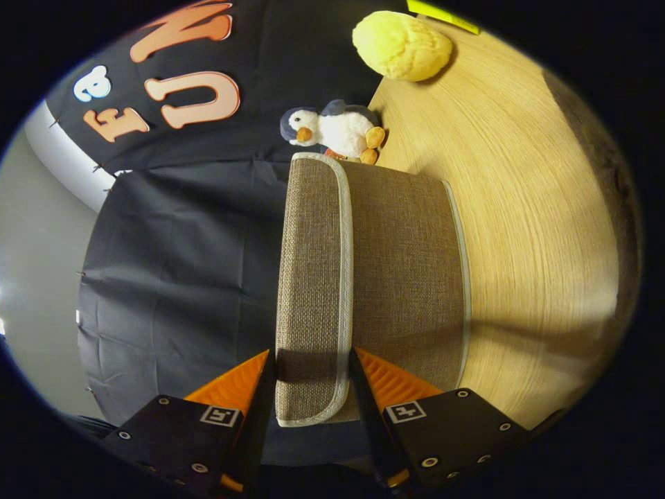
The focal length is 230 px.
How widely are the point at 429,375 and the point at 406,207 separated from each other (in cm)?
17.8

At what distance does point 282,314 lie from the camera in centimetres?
13.9

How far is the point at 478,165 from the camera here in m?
0.191

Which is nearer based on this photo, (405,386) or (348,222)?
(405,386)

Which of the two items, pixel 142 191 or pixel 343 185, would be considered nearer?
pixel 343 185

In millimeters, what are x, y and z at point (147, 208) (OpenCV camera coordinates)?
(-949, -258, 874)

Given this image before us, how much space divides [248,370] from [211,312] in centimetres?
82.1

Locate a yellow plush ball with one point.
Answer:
(402, 45)

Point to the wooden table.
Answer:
(526, 208)

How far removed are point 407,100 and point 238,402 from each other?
47.7 cm

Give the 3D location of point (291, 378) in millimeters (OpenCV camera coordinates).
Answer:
(-25, 97, 124)

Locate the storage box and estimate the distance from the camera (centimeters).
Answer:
[409,277], 18.1 centimeters

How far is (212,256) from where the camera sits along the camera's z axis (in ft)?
2.807

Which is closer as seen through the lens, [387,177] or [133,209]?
[387,177]

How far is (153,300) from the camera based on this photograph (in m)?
0.741

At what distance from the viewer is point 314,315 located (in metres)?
0.141

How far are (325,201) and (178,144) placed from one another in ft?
3.424

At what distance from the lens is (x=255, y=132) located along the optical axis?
755 mm

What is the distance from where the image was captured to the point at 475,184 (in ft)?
0.656

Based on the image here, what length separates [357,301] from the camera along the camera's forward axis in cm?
16.4

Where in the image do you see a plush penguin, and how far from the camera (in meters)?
(336, 132), 0.404 meters
